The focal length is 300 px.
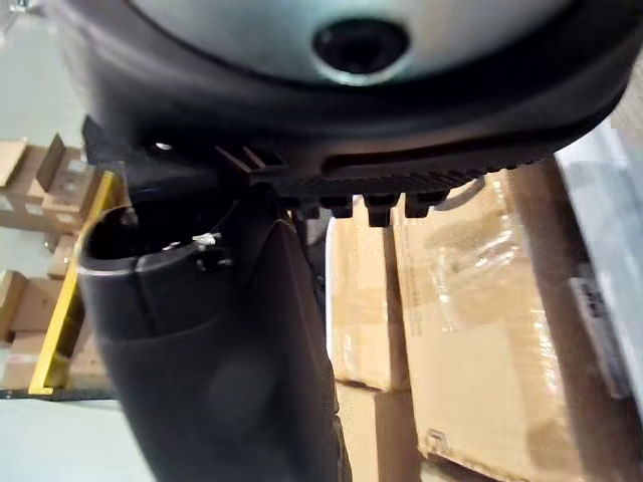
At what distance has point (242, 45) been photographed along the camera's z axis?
4.4 centimetres

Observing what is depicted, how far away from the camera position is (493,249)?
7.31 inches

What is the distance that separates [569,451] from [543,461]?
0.048 feet

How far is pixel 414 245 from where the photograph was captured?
247mm

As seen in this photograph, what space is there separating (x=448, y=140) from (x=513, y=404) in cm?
17.4

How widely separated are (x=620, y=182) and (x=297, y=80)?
17.2cm

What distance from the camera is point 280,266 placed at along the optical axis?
67 mm

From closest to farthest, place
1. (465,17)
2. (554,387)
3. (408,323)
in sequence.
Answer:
(465,17), (554,387), (408,323)

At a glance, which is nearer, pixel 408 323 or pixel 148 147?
pixel 148 147

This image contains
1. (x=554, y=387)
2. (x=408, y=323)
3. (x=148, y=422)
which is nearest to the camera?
(x=148, y=422)

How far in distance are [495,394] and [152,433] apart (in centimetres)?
18.3

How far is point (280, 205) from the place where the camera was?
8.0 centimetres

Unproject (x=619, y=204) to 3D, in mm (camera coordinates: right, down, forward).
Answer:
(138, -19, 142)

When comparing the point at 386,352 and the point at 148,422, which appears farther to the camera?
the point at 386,352

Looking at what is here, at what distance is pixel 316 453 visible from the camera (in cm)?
7.7

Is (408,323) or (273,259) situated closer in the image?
(273,259)

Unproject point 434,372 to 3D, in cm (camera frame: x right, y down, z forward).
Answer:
(7.7, 9.2, 22.0)

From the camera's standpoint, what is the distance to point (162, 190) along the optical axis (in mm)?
58

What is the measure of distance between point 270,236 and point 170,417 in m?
0.042

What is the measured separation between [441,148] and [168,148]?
0.052 meters

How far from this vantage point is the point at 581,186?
15.3cm

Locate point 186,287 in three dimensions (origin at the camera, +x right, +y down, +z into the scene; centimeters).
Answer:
(-2.4, 0.7, 5.2)

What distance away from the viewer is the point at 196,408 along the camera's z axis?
0.061m
